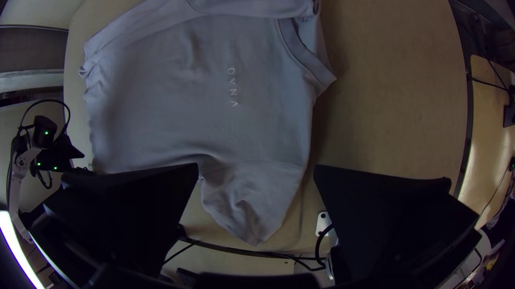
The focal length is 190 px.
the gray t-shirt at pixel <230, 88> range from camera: 26 centimetres.
